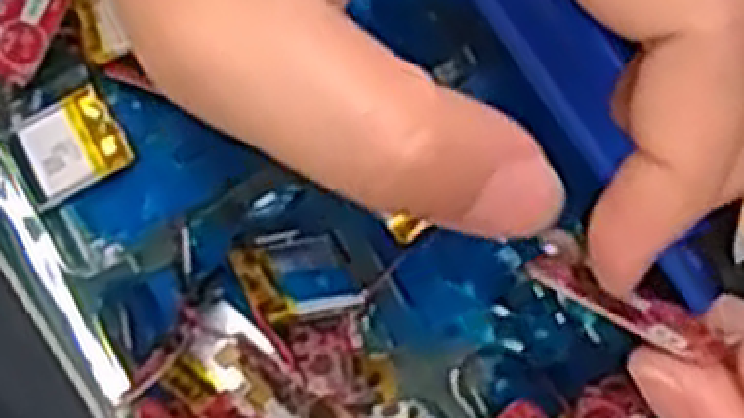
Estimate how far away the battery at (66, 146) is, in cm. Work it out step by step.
Opposite edges: (28, 173), (120, 123)
Actual size ≈ 2.2 cm
Size in the image = √((120 - 28)² + (173 - 123)²) = 105 px
Focal length ≈ 1420 px
Depth = focal length · actual size / size in the image = 1420 · 2.2 / 105 = 29.8 cm
